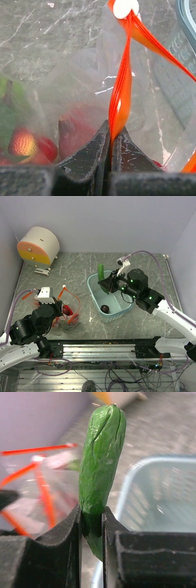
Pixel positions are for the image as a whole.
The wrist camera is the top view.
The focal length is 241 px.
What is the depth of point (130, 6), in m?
0.155
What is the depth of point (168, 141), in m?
0.415
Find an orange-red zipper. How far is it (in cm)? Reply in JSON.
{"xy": [124, 66], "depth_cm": 13.0}
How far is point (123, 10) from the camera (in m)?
0.157
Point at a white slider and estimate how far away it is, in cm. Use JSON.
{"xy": [125, 6], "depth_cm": 15.6}
